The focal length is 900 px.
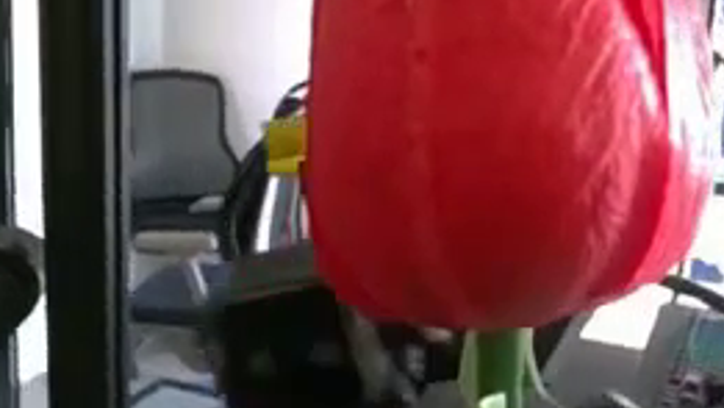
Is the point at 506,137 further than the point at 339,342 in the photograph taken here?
No

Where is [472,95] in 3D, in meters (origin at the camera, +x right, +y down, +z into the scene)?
(0.010, -0.009, 0.079)

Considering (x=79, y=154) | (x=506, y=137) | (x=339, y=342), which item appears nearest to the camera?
(x=506, y=137)

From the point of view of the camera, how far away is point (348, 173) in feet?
0.28

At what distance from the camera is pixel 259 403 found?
266mm

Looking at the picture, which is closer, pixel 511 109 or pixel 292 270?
pixel 511 109

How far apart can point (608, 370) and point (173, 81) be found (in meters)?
2.88

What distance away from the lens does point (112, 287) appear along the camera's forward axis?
1.555 feet

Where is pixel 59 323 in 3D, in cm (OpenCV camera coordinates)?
(-15.8, 6.3, 47.9)

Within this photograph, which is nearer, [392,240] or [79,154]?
[392,240]

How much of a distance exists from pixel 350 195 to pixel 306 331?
176 millimetres

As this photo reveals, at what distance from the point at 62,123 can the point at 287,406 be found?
251 mm

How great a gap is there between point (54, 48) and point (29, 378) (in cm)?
289.0

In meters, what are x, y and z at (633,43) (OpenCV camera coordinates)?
(0.025, -0.015, 0.082)

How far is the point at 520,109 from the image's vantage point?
0.257 feet

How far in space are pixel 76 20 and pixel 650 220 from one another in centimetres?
40.7

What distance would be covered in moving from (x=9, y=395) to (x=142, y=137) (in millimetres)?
1112

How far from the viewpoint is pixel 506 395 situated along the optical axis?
0.304 ft

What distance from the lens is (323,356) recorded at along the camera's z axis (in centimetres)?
25.9

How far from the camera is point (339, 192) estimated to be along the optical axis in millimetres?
87

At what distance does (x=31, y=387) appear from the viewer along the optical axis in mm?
3128

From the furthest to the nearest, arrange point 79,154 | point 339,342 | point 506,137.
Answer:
point 79,154 → point 339,342 → point 506,137

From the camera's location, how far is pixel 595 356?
1218 millimetres
